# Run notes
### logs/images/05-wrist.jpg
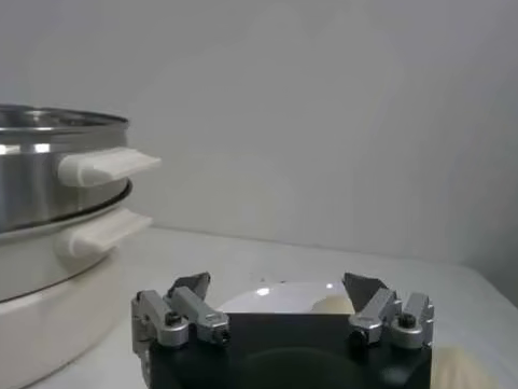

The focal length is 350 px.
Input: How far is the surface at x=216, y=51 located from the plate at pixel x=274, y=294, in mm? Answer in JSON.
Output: {"estimate_mm": 401}
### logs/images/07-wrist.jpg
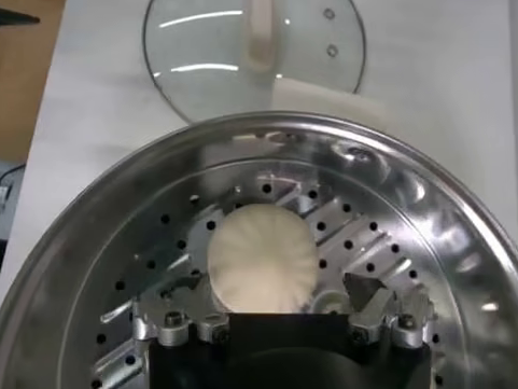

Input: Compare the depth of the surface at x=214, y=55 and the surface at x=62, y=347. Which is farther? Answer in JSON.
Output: {"estimate": "surface at x=214, y=55"}
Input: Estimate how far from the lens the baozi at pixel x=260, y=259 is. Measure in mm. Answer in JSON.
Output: {"estimate_mm": 213}
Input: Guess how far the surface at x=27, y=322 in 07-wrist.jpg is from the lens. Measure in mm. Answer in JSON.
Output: {"estimate_mm": 183}
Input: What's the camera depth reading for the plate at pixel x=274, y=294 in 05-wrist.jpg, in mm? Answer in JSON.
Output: {"estimate_mm": 449}
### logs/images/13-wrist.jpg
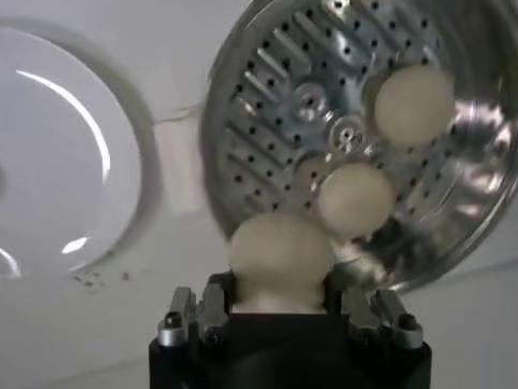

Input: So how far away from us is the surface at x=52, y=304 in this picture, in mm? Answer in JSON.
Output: {"estimate_mm": 527}
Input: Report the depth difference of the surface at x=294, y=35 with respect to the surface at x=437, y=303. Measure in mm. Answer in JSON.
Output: {"estimate_mm": -266}
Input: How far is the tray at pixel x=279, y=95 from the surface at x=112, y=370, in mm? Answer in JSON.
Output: {"estimate_mm": 514}
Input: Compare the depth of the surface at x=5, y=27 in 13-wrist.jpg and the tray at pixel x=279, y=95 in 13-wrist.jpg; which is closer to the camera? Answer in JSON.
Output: {"estimate": "tray at pixel x=279, y=95 in 13-wrist.jpg"}
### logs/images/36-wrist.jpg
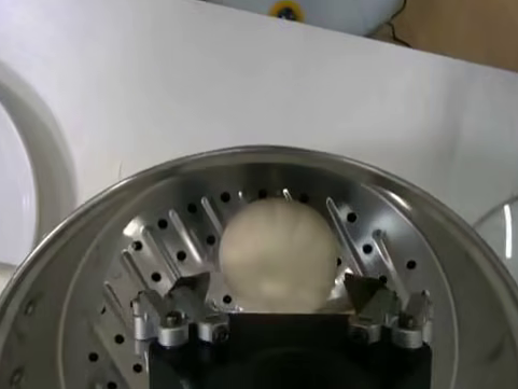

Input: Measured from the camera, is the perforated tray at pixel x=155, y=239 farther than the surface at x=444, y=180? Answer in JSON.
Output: {"estimate": false}
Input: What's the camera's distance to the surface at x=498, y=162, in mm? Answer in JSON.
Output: {"estimate_mm": 385}
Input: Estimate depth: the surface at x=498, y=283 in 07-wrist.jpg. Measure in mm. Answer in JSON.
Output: {"estimate_mm": 198}
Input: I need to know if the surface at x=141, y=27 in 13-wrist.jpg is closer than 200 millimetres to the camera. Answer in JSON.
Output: {"estimate": false}
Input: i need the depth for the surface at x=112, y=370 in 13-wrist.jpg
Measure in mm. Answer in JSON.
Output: {"estimate_mm": 569}
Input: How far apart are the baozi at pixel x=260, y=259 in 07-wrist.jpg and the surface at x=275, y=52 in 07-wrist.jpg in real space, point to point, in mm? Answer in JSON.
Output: {"estimate_mm": 320}
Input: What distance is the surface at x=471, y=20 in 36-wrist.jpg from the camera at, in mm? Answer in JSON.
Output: {"estimate_mm": 1066}
